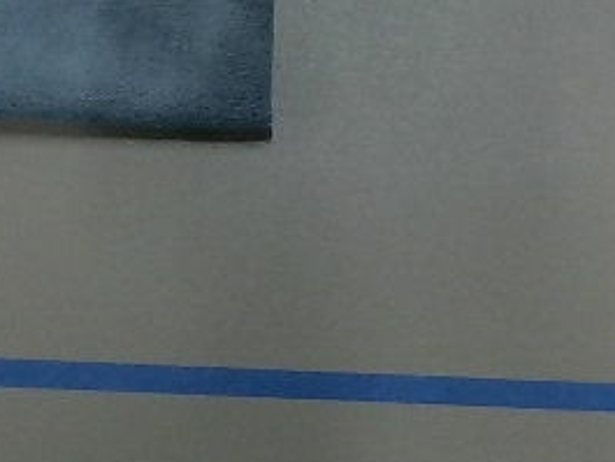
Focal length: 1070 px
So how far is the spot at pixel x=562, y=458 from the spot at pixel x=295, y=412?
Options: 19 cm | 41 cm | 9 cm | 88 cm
9 cm
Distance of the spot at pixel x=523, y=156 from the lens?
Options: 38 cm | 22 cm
38 cm
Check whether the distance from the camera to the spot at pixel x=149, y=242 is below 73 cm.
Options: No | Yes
Yes
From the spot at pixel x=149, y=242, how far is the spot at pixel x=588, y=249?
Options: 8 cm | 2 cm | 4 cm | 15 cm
15 cm
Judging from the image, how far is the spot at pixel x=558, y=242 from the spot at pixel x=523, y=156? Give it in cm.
3 cm.
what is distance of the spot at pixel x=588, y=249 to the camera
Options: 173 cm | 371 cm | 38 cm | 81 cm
38 cm
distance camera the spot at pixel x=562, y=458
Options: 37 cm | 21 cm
37 cm
